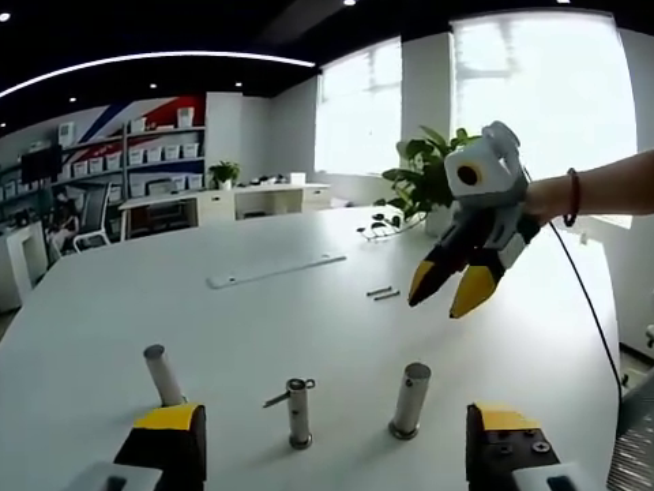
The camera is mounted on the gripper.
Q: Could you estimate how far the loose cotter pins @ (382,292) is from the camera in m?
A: The loose cotter pins @ (382,292) appears at a camera distance of 0.46 metres.
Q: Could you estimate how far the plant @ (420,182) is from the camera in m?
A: The plant @ (420,182) appears at a camera distance of 0.81 metres.
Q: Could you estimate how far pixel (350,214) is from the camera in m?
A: Pixel (350,214) appears at a camera distance of 1.22 metres.
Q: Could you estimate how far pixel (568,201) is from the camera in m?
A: Pixel (568,201) appears at a camera distance of 0.24 metres.
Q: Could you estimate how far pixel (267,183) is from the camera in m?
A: Pixel (267,183) appears at a camera distance of 3.77 metres.
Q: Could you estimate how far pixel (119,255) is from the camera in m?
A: Pixel (119,255) appears at a camera distance of 0.66 metres.
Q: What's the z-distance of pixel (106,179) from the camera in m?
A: The estimated depth of pixel (106,179) from the camera is 3.88 metres.
